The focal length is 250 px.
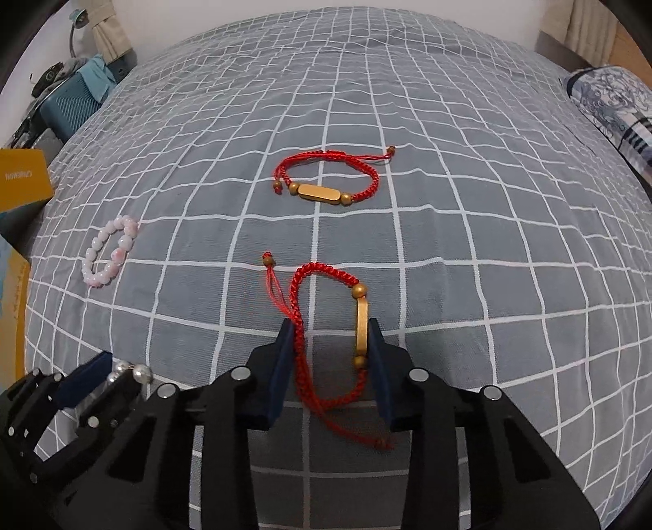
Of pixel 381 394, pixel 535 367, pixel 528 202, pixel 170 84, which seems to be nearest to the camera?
pixel 381 394

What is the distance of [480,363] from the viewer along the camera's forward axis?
10.6cm

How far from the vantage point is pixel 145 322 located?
0.120 m

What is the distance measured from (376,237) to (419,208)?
0.037 m

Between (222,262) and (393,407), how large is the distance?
11.9 centimetres

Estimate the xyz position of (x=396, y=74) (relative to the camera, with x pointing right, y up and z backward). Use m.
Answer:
(0.104, 0.312, -0.315)

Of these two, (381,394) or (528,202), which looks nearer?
(381,394)

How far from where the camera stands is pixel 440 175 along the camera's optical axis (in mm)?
167

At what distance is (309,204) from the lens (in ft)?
0.522

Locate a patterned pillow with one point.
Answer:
[611,98]

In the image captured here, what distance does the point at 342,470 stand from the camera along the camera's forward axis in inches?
3.43

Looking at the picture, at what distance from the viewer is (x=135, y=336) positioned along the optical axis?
0.116 meters

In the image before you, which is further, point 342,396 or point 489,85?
point 489,85

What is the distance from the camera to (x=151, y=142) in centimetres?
24.1

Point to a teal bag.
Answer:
(78, 102)

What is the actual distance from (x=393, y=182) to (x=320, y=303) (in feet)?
0.322

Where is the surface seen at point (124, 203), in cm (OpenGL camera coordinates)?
(-20.4, 6.0, -17.6)

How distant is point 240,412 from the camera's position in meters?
0.061

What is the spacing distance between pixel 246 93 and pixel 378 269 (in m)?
0.342
